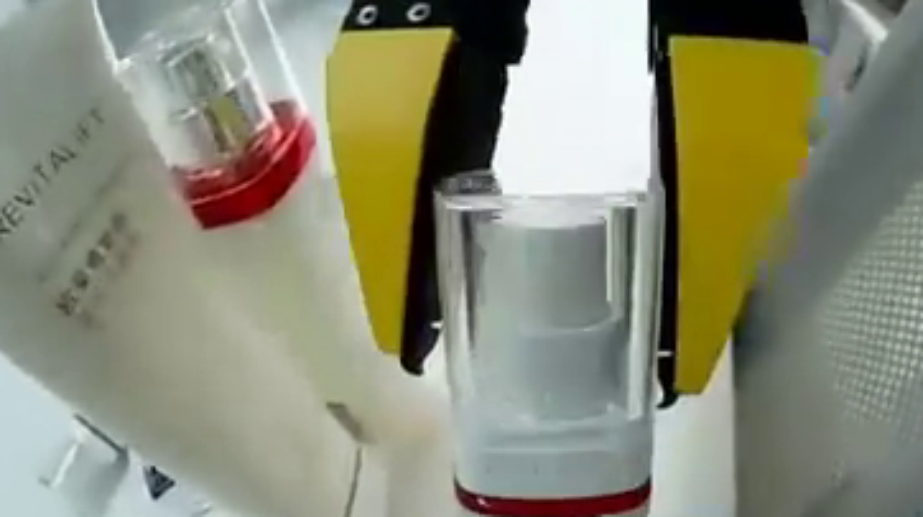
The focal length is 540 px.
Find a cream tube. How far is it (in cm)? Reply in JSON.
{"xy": [546, 281], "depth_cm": 6.0}
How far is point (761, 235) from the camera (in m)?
0.062
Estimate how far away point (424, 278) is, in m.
0.075
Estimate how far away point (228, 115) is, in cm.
10.1
